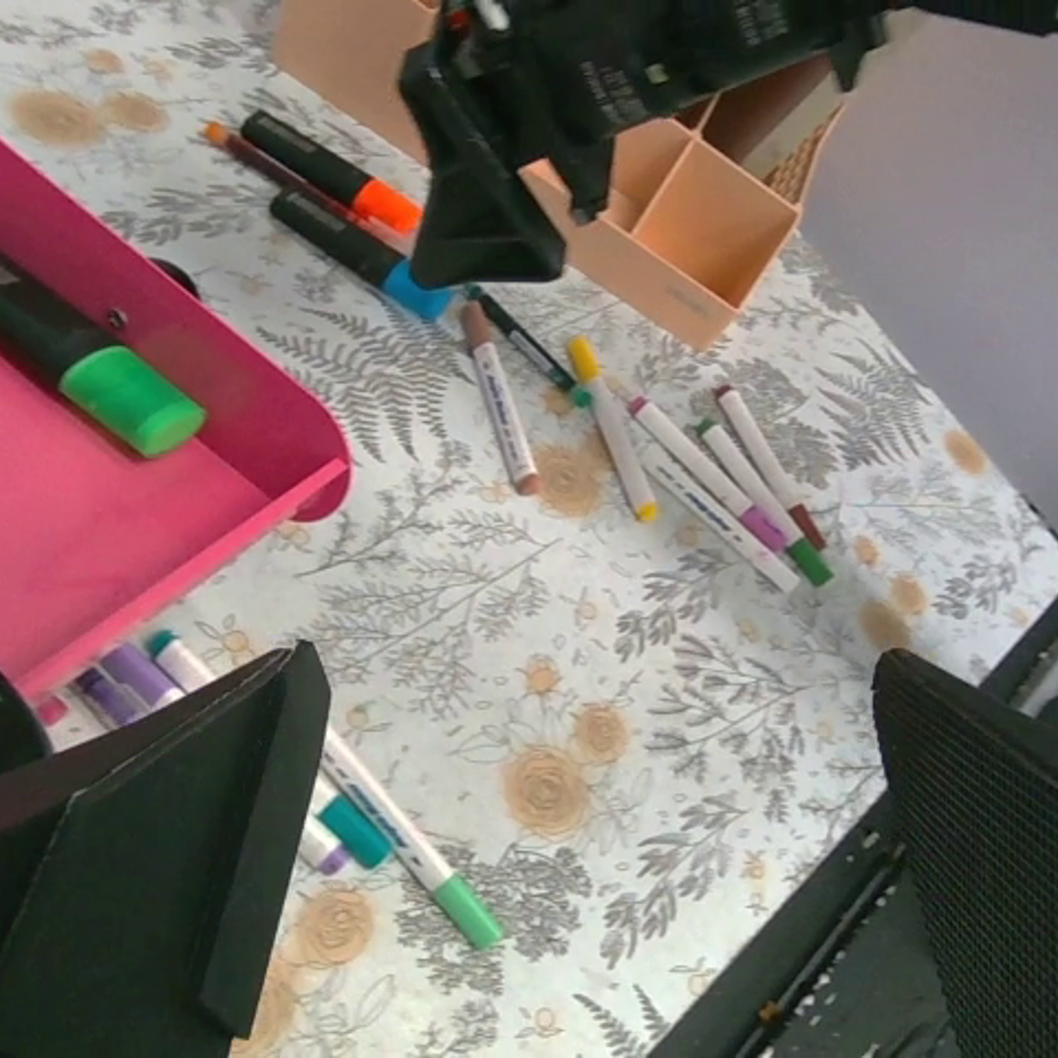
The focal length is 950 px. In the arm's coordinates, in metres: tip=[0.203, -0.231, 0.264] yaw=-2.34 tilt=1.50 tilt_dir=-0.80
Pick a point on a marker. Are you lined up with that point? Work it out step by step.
Marker: pixel (585, 364)
Where the gripper would land, going straight down: (257, 961)
Error right in the image ≈ 0.115 m
Error up in the image ≈ 0.337 m
Image right, in the arm's axes = (cos(yaw), sin(yaw)) = (cos(-2.34), sin(-2.34)) = (-0.696, -0.718)
Image up, in the arm's axes = (-sin(yaw), cos(yaw)) = (0.718, -0.696)
Move = error right × image right + error up × image up = 0.115 × (-0.696, -0.718) + 0.337 × (0.718, -0.696) = (0.162, -0.317) m
Goal = tip + move = (0.203, -0.231) + (0.162, -0.317) = (0.365, -0.548) m
Length of the move = √(0.162² + (-0.317)²) = 0.356 m
Lined up (within 0.02 m)? 0.356 ≥ 0.02, so no
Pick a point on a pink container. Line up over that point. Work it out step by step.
Pink container: pixel (47, 534)
Where the gripper would land, going straight down: (257, 961)
Error right in the image ≈ -0.096 m
Error up in the image ≈ 0.077 m
Image right, in the arm's axes = (cos(yaw), sin(yaw)) = (cos(-2.34), sin(-2.34)) = (-0.696, -0.718)
Image up, in the arm's axes = (-sin(yaw), cos(yaw)) = (0.718, -0.696)
Move = error right × image right + error up × image up = -0.096 × (-0.696, -0.718) + 0.077 × (0.718, -0.696) = (0.122, 0.015) m
Goal = tip + move = (0.203, -0.231) + (0.122, 0.015) = (0.325, -0.216) m
Length of the move = √(0.122² + 0.015²) = 0.123 m
Already lined up (within 0.02 m)? 0.123 ≥ 0.02, so no
